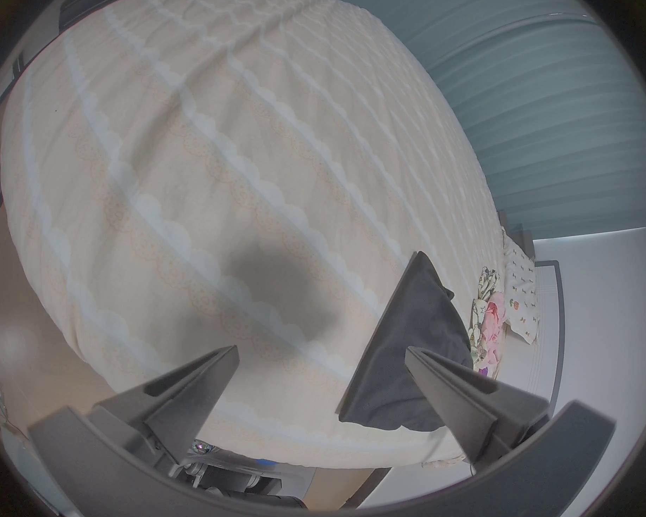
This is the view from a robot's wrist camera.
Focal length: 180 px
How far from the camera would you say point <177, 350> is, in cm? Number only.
9
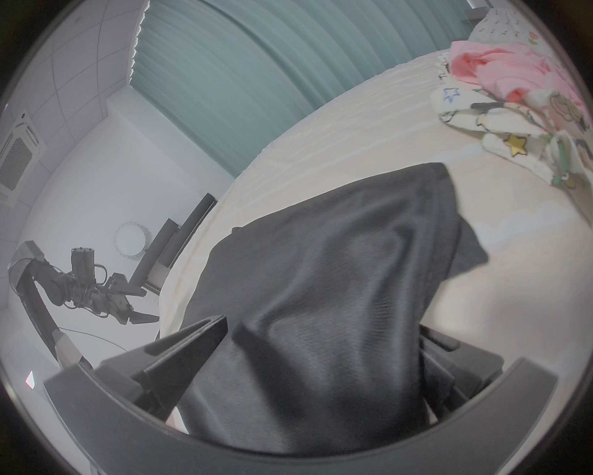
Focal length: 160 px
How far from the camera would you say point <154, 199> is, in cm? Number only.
172
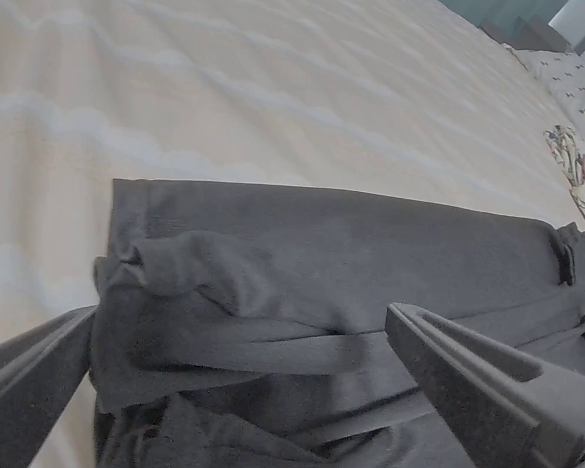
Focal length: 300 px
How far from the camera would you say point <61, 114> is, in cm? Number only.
11
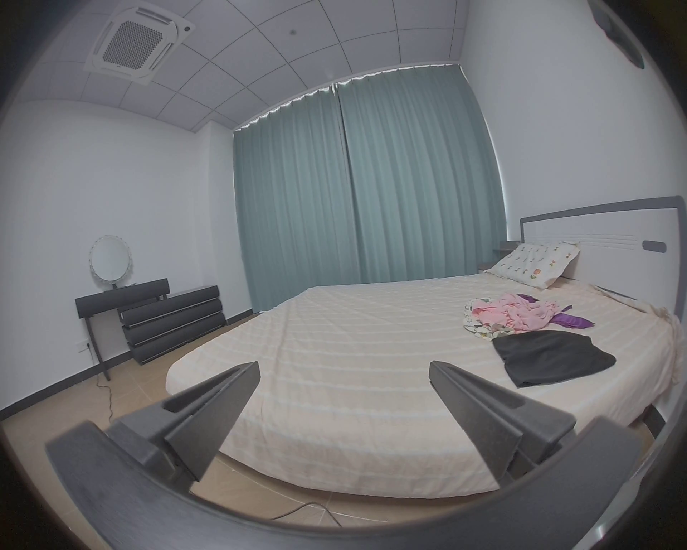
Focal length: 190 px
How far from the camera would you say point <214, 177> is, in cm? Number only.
201
